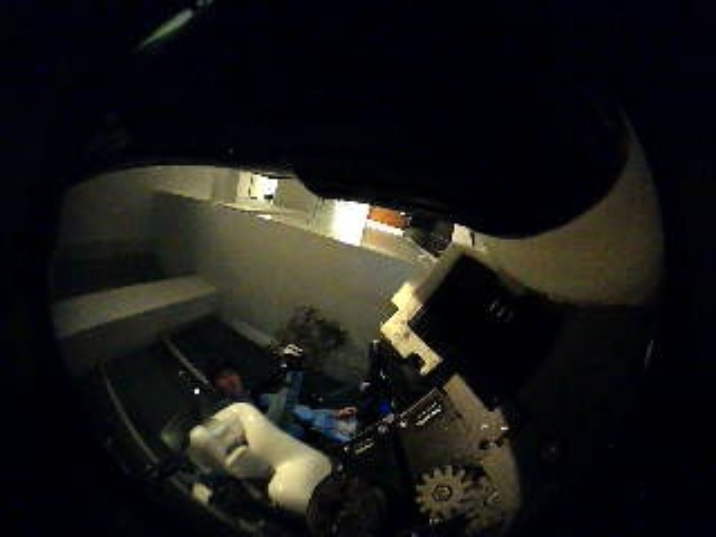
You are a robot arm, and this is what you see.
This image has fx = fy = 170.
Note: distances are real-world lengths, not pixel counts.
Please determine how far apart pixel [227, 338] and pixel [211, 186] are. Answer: 2.40 m
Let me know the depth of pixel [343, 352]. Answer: 2.15 m
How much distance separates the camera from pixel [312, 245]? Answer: 1.87 m
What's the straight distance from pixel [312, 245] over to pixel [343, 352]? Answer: 1.49 m
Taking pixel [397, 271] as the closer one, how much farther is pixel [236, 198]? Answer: 0.33 m
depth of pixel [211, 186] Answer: 1.95 m
